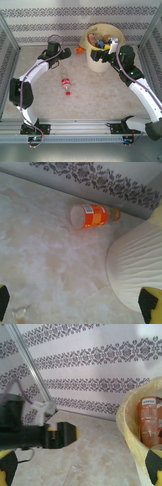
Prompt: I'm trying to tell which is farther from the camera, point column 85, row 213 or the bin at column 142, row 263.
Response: My answer is point column 85, row 213.

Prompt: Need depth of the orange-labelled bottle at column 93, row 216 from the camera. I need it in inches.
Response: I'd estimate 12.5 inches.

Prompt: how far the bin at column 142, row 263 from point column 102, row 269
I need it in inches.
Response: I'd say 4.7 inches.

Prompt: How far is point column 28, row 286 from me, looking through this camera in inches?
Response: 10.1 inches.

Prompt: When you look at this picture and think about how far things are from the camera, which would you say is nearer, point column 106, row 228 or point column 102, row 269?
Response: Point column 102, row 269 sits closer.

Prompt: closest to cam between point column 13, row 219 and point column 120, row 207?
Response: Point column 13, row 219, it seems.

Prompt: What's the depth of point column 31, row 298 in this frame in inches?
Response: Maybe 9.9 inches.

